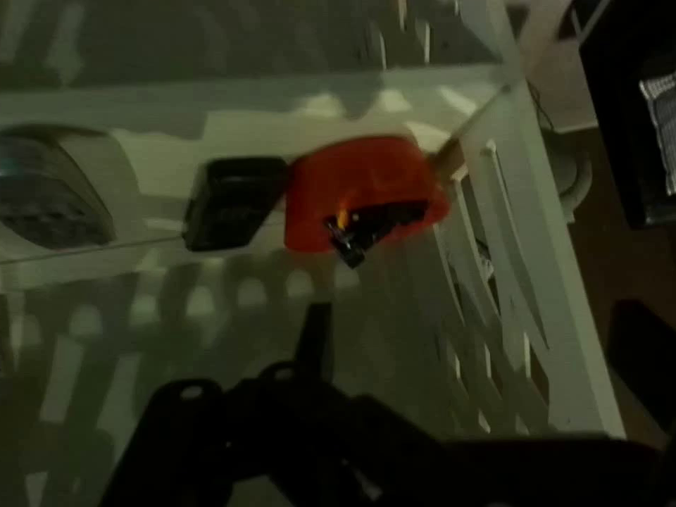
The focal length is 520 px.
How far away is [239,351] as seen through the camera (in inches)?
17.76

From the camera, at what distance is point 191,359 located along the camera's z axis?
0.44 m

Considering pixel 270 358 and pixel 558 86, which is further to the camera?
pixel 558 86

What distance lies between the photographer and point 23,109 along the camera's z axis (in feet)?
0.78

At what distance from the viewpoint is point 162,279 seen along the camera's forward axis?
45.1cm

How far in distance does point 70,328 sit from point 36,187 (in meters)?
0.21

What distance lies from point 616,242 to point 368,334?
184.8cm

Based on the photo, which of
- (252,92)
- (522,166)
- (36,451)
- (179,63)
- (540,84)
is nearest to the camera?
(252,92)

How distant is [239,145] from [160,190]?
0.07 m

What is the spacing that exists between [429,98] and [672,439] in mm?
240

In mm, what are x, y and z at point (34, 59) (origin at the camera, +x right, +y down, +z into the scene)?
(-259, -166, 466)

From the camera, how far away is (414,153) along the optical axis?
344 mm

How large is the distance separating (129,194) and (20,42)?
23.6 cm

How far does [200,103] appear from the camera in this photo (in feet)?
0.83

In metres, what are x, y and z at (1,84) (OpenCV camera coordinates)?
(-0.281, -0.142, 0.458)

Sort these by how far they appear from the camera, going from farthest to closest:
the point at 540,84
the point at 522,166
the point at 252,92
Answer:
the point at 540,84 > the point at 522,166 > the point at 252,92

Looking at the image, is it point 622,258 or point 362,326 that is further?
point 622,258

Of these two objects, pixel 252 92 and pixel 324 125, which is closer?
pixel 252 92

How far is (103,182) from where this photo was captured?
1.026 ft

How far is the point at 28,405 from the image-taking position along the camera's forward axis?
0.41 metres

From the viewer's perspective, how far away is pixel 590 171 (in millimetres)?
1282

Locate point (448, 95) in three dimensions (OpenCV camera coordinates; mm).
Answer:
(63, -90, 291)

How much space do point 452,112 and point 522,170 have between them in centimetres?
5.8
